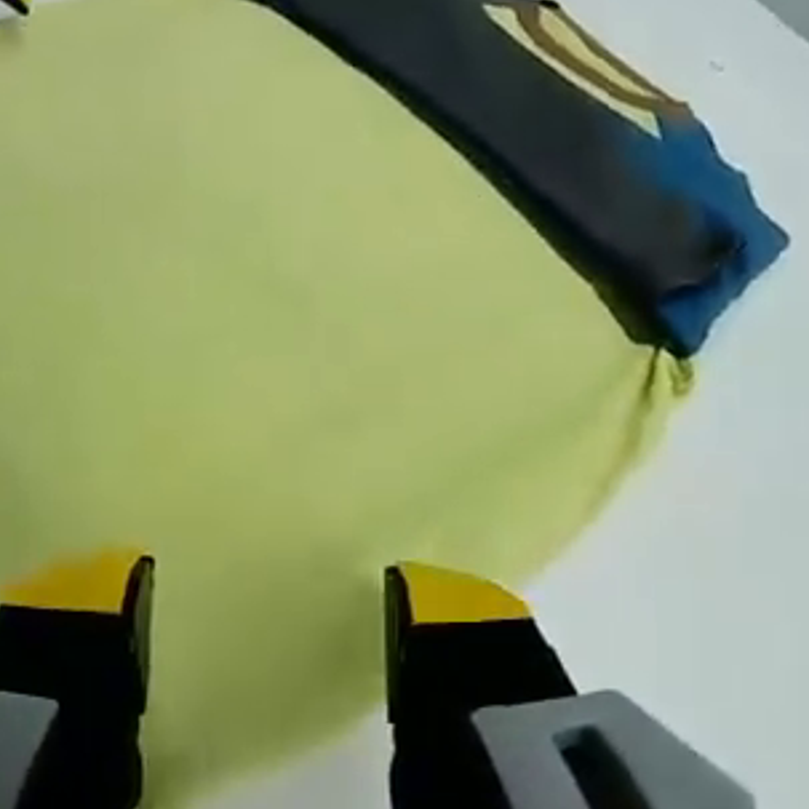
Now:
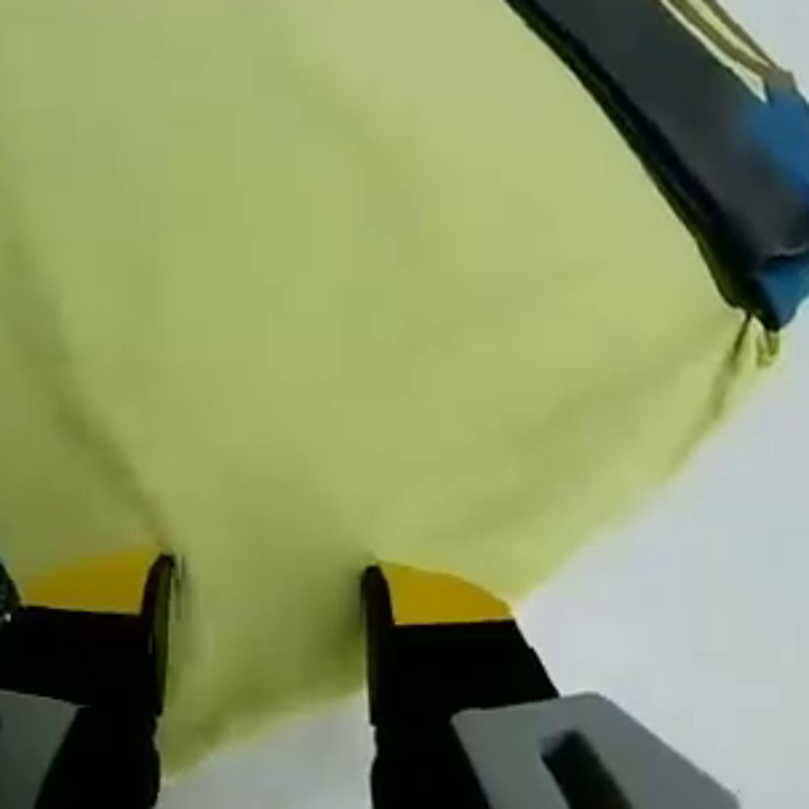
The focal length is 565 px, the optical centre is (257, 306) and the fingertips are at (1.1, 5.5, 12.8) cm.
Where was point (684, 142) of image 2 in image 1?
[574, 198]
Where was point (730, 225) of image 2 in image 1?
[628, 268]
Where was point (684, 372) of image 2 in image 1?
[597, 413]
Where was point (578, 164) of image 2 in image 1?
[465, 237]
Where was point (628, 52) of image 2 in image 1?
[511, 118]
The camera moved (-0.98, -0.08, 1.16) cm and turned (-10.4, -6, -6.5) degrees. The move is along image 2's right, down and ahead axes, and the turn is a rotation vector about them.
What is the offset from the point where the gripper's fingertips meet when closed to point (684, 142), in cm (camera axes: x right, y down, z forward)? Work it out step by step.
Same point in image 1: (574, 198)
Lens distortion: too large to triangulate
Estimated depth ≈ 16.4 cm
Right of the camera ≈ 16.4 cm
Down from the camera ≈ -6.3 cm
Offset = (right, down, depth) − fingertips = (16.4, -6.3, 16.4) − (1.1, 5.5, 12.8) = (15.3, -11.8, 3.6) cm
Between the fingers? no
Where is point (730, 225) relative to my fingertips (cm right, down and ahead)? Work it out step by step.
Same point in image 1: (628, 268)
Lens distortion: too large to triangulate
Estimated depth ≈ 14.6 cm
Right of the camera ≈ 16.7 cm
Down from the camera ≈ -2.9 cm
Offset = (right, down, depth) − fingertips = (16.7, -2.9, 14.6) − (1.1, 5.5, 12.8) = (15.6, -8.4, 1.8) cm
Between the fingers? no
